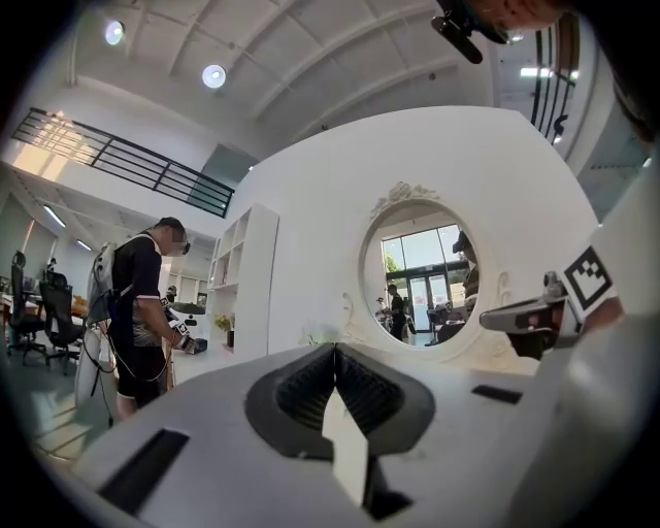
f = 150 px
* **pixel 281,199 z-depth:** 1388 millimeters
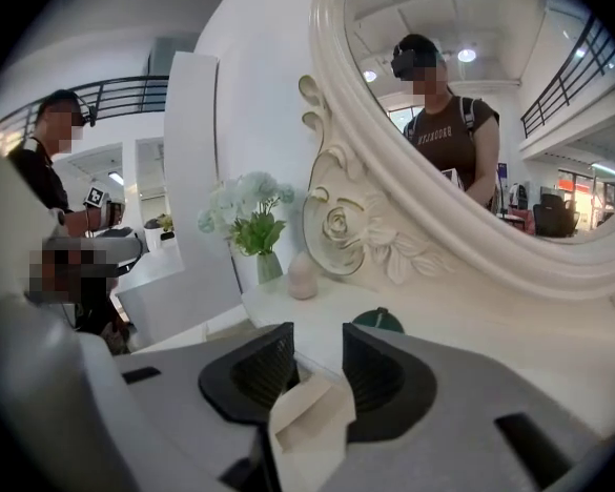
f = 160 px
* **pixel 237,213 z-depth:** 197 millimeters
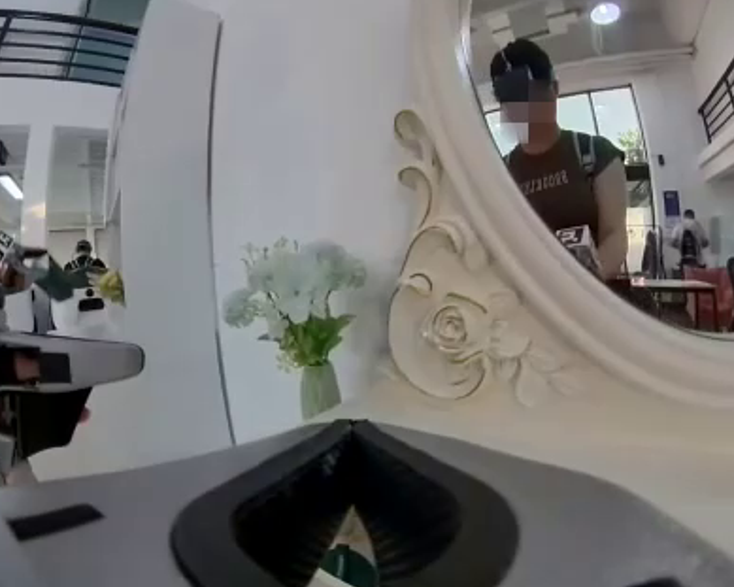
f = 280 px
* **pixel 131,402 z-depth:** 581 millimeters
